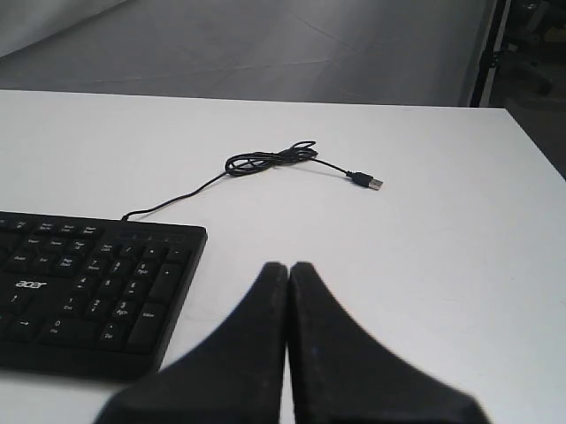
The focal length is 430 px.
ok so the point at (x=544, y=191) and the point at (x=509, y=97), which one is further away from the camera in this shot The farther one is the point at (x=509, y=97).
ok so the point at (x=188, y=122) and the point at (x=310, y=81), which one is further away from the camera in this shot The farther one is the point at (x=310, y=81).
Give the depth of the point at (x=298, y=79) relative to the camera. Close to 115.8 centimeters.
